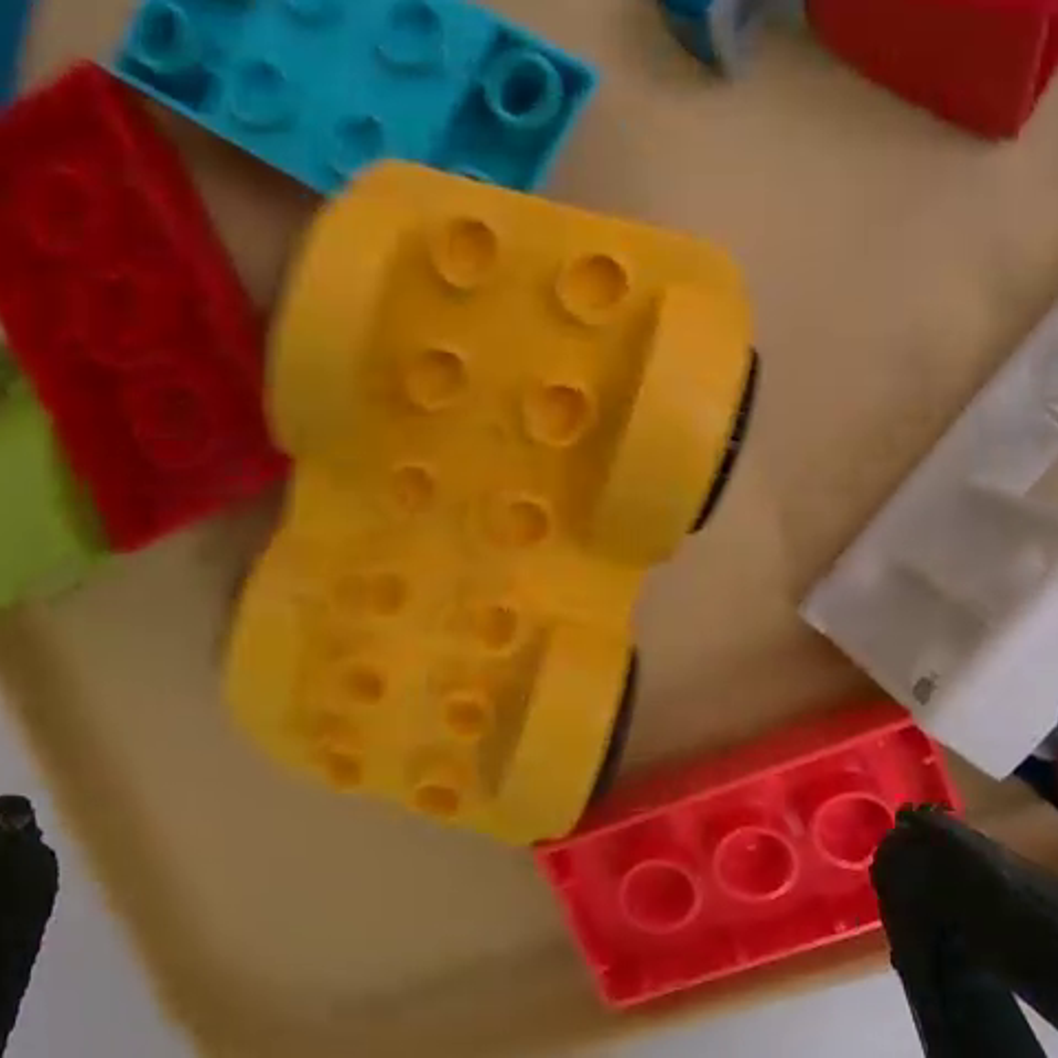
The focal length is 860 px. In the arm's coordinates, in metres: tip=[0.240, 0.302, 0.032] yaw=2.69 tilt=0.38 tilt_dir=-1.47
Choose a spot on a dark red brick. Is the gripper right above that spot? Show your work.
Dark red brick: at (106, 298)
Spot straight below the gripper: (501, 752)
Offset right in the image: about -0.060 m
Offset up in the image: about 0.066 m
Image right, in the arm's axes = (cos(yaw), sin(yaw)) = (cos(2.69), sin(2.69)) = (-0.900, 0.436)
Image up, in the arm's axes = (-sin(yaw), cos(yaw)) = (-0.436, -0.900)
Move = offset right * image right + offset up * image up = -0.060 * (-0.900, 0.436) + 0.066 * (-0.436, -0.900) = (0.025, -0.086) m
Target = tip + move = (0.240, 0.302) + (0.025, -0.086) = (0.265, 0.216) m
Length of the move = sqrt(0.025^2 + (-0.086)^2) = 0.090 m
Lined up (within 0.02 m)? 0.090 >= 0.02, so no
